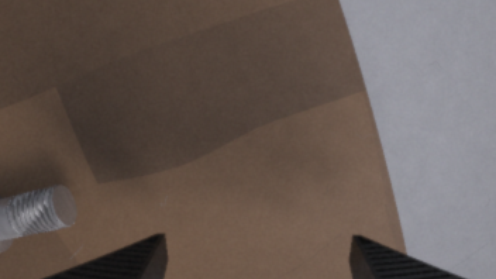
The lateral shift required before the jaws line up with the bolt at pixel (11, 217) is 11.0 centimeters to the left.
Looking down the gripper's axis, the fingertips are behind pixel (28, 28) by 2.4 centimeters.
Relative to the jaws, the side-to-side position of pixel (302, 116) is 1.8 centimeters to the right.
